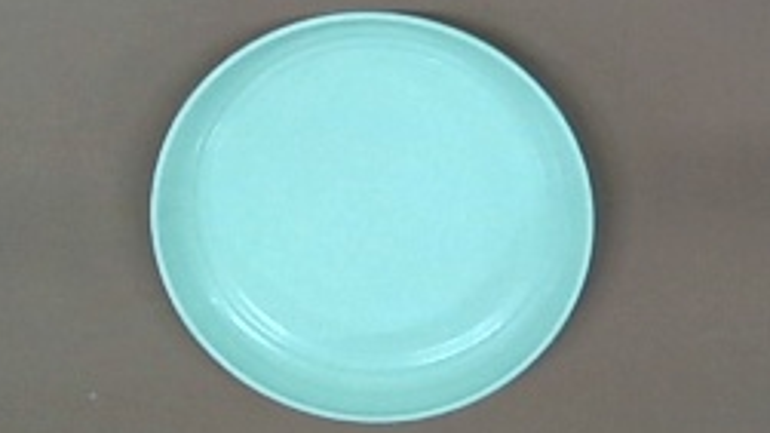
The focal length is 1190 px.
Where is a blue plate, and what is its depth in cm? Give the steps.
Location: (372, 198)
Endpoints: (151, 218), (593, 218)
Apparent size = 593 − 151 = 442 px
True size ≈ 19.9 cm
Distance = focal length × true size / apparent size = 1190 × 19.9 / 442 = 53.6 cm
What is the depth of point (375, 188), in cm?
55.2
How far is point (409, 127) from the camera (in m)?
0.543
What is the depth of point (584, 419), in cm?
58.9
